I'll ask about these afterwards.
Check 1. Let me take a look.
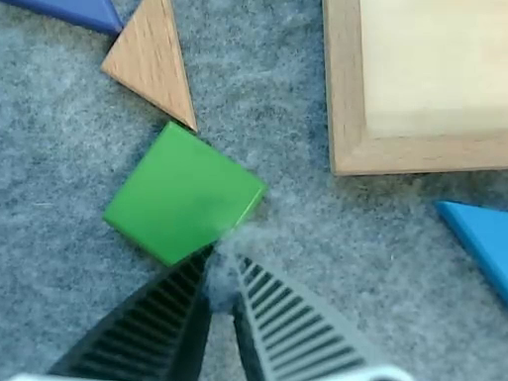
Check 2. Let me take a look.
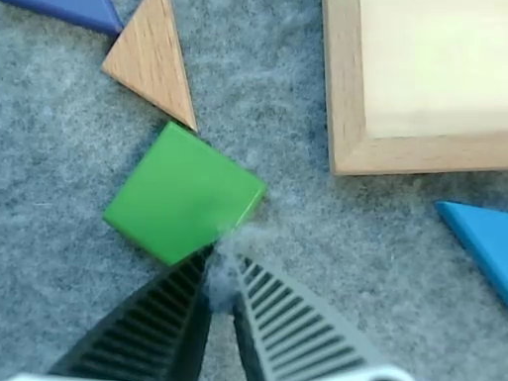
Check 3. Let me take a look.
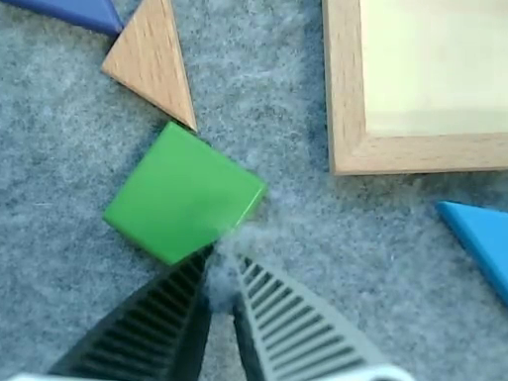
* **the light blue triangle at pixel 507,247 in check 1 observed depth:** 12.6 cm
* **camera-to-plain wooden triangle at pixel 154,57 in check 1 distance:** 13.3 cm
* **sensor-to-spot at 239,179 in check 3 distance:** 12.9 cm
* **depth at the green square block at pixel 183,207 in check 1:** 12.8 cm
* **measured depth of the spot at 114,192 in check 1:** 13.9 cm
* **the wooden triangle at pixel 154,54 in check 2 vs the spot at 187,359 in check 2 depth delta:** 3.9 cm
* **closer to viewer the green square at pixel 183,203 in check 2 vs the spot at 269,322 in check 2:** the spot at 269,322 in check 2
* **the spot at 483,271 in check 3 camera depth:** 13.0 cm
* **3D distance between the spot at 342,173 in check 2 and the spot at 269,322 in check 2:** 5.4 cm
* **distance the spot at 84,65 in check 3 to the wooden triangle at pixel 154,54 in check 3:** 2.6 cm
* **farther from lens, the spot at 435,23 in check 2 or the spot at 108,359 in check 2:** the spot at 435,23 in check 2
